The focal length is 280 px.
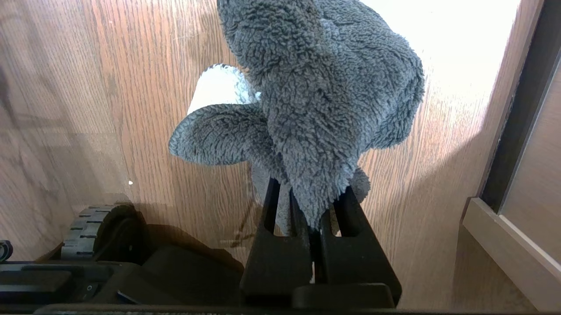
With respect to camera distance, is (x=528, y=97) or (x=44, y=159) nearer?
(x=528, y=97)

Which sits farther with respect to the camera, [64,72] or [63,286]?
[64,72]

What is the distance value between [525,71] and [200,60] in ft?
1.55

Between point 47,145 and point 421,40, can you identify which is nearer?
point 421,40

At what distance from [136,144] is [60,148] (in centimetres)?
13.7

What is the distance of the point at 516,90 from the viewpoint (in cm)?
41.1

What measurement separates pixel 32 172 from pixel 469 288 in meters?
0.90

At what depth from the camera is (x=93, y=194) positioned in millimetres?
520

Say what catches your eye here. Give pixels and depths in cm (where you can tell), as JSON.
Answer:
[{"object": "wall skirting", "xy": [504, 244], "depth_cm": 41.7}, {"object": "fluffy grey cloth", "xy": [315, 87]}]

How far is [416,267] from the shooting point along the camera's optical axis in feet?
1.87

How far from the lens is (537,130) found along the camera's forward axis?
0.38 metres

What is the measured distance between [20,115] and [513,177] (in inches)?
31.08

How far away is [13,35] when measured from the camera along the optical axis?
0.42m

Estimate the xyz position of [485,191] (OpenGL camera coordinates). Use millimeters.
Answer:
(365, -65, -483)

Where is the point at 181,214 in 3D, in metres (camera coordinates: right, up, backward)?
(-0.181, -0.111, -0.528)

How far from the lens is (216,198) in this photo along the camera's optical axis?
0.51m

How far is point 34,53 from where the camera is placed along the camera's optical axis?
1.392 feet

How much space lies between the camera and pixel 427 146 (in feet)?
1.52
